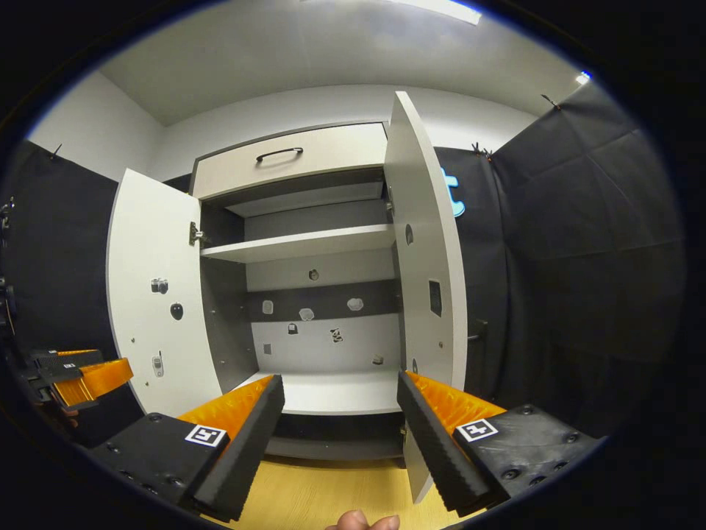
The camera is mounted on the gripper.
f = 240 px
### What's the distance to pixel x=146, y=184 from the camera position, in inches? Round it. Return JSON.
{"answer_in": 8}

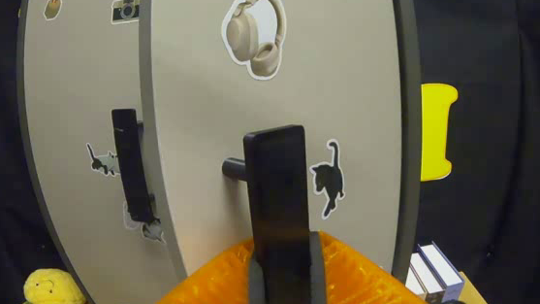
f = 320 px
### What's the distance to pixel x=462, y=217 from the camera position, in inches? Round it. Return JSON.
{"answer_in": 26}

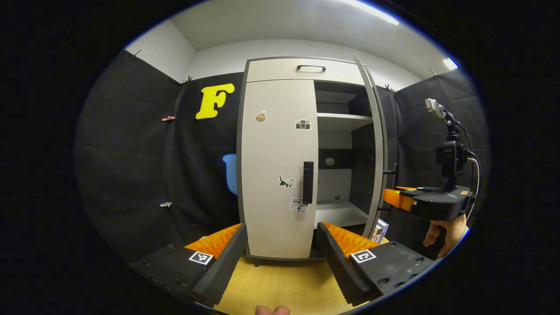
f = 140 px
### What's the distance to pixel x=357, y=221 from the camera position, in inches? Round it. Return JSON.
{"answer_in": 18}

